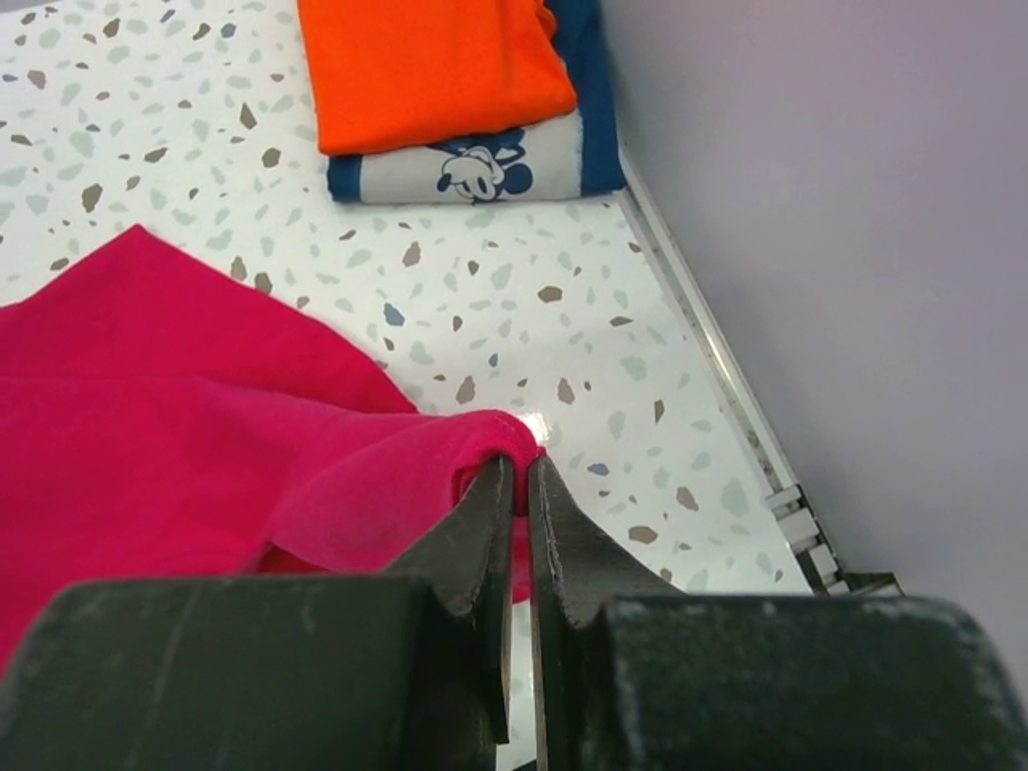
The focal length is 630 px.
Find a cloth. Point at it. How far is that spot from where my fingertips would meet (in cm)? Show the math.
Where the fingertips would meet: pixel (521, 471), depth ≈ 14.9 cm
Cloth: pixel (408, 73), depth ≈ 47.4 cm
Forward = object depth − fingertip depth = 47.4 − 14.9 = 32.5 cm
Right of the fingertips ≈ -8.8 cm
Down from the fingertips ≈ -26.1 cm
Total distance = √(forward² + right² + down²) = √(32.5² + (-8.8)² + (-26.1)²) = 42.6 cm
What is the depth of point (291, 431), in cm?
43.1
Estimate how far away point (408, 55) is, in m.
0.476
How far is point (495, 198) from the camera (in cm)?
50.2
